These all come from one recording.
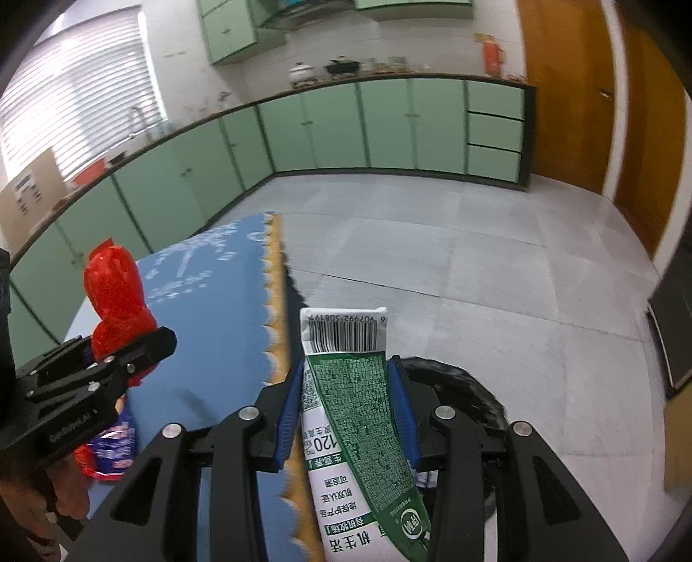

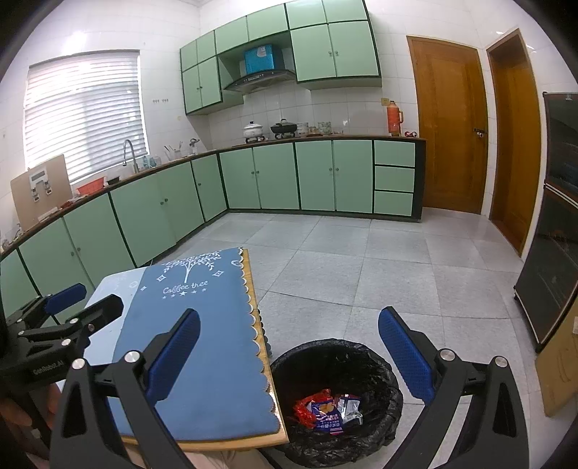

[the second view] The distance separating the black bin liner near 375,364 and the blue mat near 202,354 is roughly forty-two centimetres.
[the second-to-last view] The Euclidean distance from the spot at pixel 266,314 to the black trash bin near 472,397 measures thirty-four centimetres.
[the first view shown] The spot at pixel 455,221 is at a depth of one hundred twenty-eight centimetres.
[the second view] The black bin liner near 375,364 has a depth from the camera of forty-eight centimetres.
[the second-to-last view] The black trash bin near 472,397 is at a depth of thirty-eight centimetres.
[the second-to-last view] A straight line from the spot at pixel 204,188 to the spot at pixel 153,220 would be forty-six centimetres long.
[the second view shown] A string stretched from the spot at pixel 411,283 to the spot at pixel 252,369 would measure one hundred fifteen centimetres.
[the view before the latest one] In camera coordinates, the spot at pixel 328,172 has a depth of two hundred five centimetres.
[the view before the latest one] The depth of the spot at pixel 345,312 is ten centimetres.
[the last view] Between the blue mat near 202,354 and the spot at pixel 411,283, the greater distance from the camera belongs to the spot at pixel 411,283.
